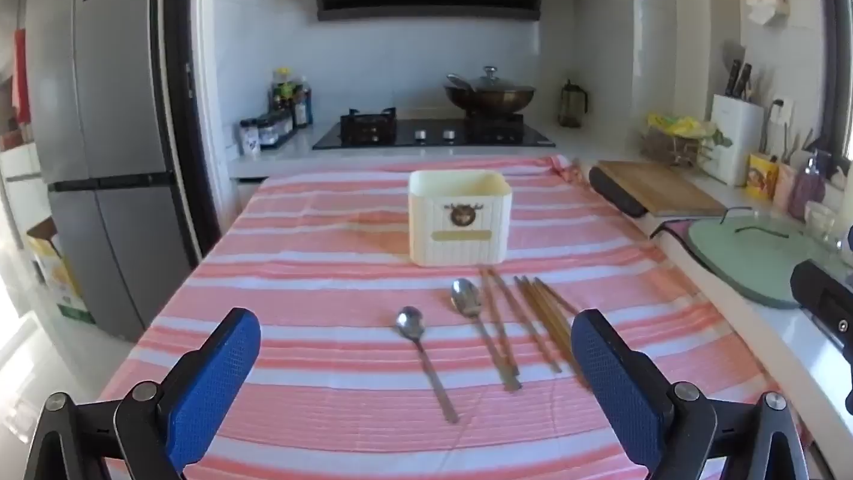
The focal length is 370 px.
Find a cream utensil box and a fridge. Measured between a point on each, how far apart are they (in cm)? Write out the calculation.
Cream utensil box: pixel (459, 211), depth: about 55.1 cm
Fridge: pixel (106, 154), depth: about 90.9 cm
Gap in the image plane: about 110.9 cm
Depth gap = 90.9 - 55.1 = 35.8 cm
Straight-line distance = sqrt(gap in the image plane^2 + depth gap^2) = sqrt(110.9^2 + 35.8^2) = 116.5 cm
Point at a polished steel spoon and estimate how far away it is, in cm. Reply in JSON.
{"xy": [409, 322], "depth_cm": 44.5}
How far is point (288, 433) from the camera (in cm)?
30.2
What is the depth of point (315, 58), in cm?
140.4
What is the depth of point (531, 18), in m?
1.28
